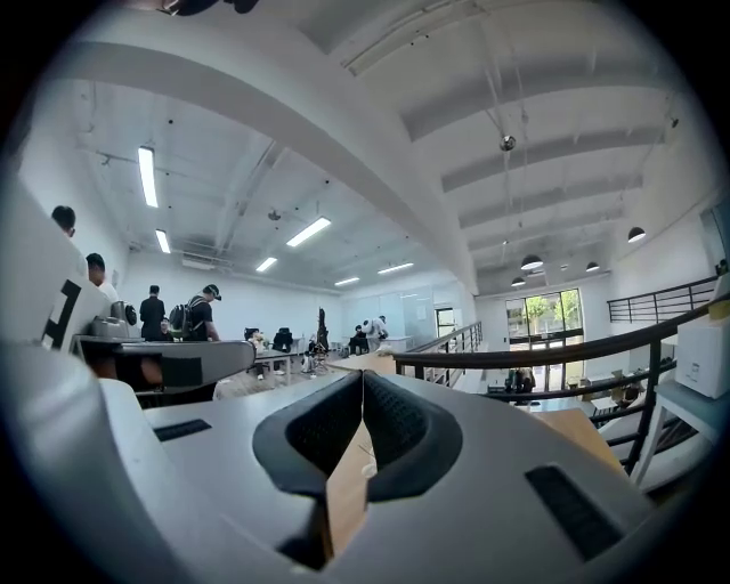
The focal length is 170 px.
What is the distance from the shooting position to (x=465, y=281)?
4241 millimetres

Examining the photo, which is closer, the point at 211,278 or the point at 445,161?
the point at 445,161

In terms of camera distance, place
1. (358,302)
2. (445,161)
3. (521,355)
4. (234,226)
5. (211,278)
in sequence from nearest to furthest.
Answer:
(521,355) < (445,161) < (234,226) < (211,278) < (358,302)

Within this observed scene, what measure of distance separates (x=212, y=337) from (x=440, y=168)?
426.0cm

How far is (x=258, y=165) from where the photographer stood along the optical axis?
75.17 inches

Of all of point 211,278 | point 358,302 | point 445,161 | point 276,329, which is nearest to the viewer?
point 445,161

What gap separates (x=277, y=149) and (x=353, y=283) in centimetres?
537.6

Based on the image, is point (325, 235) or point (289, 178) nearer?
point (289, 178)

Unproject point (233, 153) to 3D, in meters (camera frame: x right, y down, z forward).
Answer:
(-1.905, -1.943, 1.709)

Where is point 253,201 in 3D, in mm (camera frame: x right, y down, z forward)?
(-2289, -1785, 2922)

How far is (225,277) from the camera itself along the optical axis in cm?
468.1

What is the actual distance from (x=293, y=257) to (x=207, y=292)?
4286 millimetres

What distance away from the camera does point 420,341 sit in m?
5.288

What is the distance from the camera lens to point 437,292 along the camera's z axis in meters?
5.594

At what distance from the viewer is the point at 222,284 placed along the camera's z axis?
4.600 metres

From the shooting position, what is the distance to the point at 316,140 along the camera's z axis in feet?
2.461

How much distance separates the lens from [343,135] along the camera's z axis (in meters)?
0.826

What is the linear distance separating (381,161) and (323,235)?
148.52 inches

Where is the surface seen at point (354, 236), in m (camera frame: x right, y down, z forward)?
(-0.346, -1.488, 4.773)

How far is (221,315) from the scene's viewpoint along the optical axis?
441.4cm

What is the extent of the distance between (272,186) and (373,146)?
2.494 metres

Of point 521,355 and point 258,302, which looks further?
point 258,302

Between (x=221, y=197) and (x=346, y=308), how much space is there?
17.674ft
